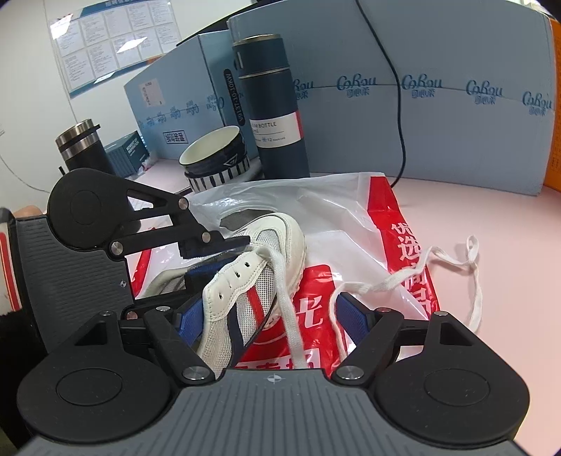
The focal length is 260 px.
Q: Of the spot at pixel (92, 234) and the spot at pixel (186, 18), which lies nearer to the camera? Return JSON.
A: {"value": "spot at pixel (92, 234)"}
Q: From the camera, how far is the spot at pixel (365, 255), in meters? Return JSON.
A: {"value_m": 0.24}
Q: What depth does the camera see the spot at pixel (376, 263) at, in meters? Return JSON.
A: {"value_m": 0.23}
Q: In this picture, how far from the camera is the spot at pixel (263, 163), in meters? Return JSON.
A: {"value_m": 0.36}
